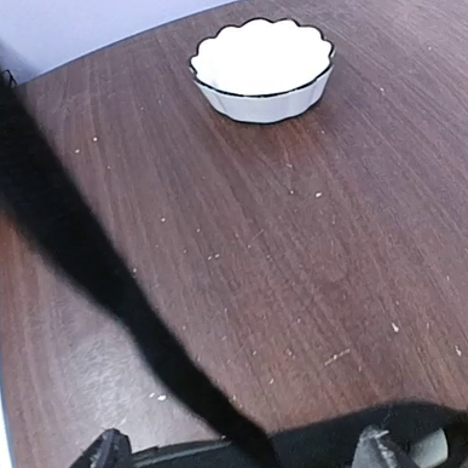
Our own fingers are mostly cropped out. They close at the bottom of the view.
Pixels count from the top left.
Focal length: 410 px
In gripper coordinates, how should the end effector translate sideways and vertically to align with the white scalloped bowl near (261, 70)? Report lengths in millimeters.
right by 25mm, up by 77mm
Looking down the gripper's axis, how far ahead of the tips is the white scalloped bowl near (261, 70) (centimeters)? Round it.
37cm
